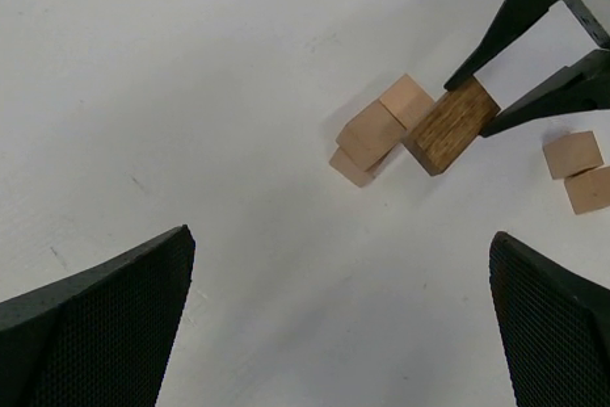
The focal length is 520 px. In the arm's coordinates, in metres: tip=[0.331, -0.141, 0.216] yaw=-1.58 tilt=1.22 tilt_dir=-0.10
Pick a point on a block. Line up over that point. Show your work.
Block: pixel (437, 141)
Spot straight below the gripper: (277, 301)
Gap right in the image ~ 0.076 m
Gap up in the image ~ 0.083 m
Image right, in the arm's axes = (cos(yaw), sin(yaw)) = (cos(-1.58), sin(-1.58)) = (-0.009, -1.000)
Image up, in the arm's axes = (-sin(yaw), cos(yaw)) = (1.000, -0.009)
Move = gap right * image right + gap up * image up = 0.076 * (-0.009, -1.000) + 0.083 * (1.000, -0.009) = (0.082, -0.077) m
Target = tip + move = (0.331, -0.141) + (0.082, -0.077) = (0.413, -0.218) m
Length of the move = sqrt(0.082**2 + (-0.077)**2) = 0.112 m
Lined up before moving (within 0.02 m)? 0.112 >= 0.02, so no
